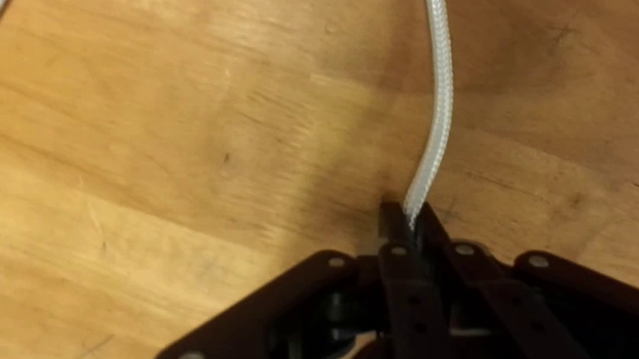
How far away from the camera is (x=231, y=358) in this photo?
0.09 metres

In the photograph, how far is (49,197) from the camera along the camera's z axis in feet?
0.61

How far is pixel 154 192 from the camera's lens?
184 mm

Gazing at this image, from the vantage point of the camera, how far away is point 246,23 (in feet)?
0.56

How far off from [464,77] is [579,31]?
47 mm

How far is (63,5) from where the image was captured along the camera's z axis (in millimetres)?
171

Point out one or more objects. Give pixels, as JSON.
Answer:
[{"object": "thin white rope", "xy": [442, 65]}]

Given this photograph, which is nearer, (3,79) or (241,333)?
(241,333)

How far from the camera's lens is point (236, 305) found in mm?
103

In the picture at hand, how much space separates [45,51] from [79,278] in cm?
9.4

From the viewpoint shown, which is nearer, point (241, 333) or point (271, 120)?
point (241, 333)

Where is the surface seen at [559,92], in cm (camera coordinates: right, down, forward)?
(9.4, -3.4, 17.3)

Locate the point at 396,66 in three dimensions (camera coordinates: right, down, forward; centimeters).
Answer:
(3.0, -4.4, 17.2)

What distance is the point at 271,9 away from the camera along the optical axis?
170mm

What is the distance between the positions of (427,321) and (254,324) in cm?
3.6

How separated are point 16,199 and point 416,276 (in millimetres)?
167

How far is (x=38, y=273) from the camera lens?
0.19 meters
